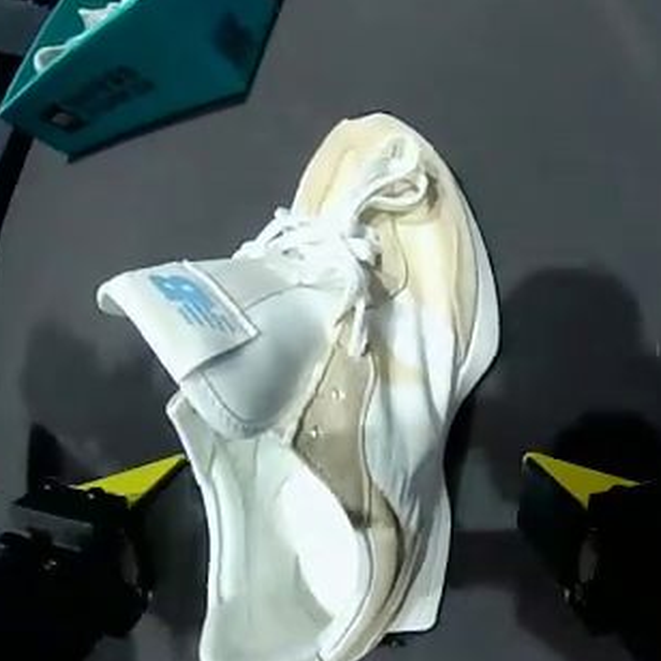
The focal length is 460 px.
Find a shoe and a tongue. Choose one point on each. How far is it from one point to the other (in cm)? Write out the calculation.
Shoe: at (327, 348), depth ≈ 15.3 cm
Tongue: at (234, 331), depth ≈ 12.5 cm
Offset across the image ≈ 2.5 cm
Depth offset = 15.3 − 12.5 = 2.8 cm
Total distance = √(offset across the image² + depth offset²) = √(2.5² + 2.8²) = 3.8 cm
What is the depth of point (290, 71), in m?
0.357
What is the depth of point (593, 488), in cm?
8.0
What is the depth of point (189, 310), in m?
0.120
